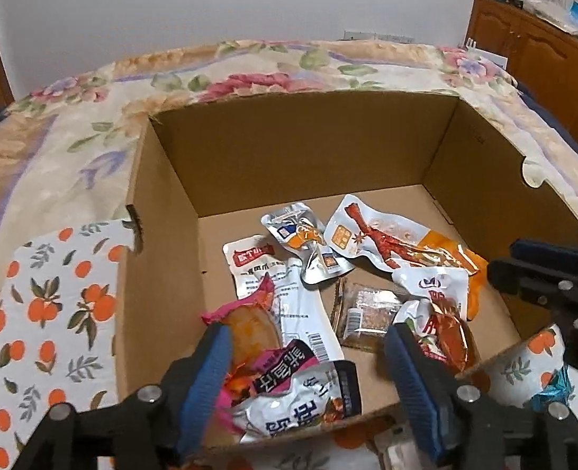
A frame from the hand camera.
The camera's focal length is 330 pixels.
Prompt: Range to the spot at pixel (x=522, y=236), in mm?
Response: About 237 millimetres.

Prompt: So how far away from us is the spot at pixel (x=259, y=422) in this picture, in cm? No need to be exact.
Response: About 17 centimetres.

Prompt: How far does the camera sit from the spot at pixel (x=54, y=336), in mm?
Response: About 234 millimetres.

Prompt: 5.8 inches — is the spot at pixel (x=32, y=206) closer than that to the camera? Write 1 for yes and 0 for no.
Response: 0

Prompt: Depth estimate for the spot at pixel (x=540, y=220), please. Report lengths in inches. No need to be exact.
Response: About 8 inches.

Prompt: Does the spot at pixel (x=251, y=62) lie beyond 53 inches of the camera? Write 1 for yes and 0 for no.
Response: 0

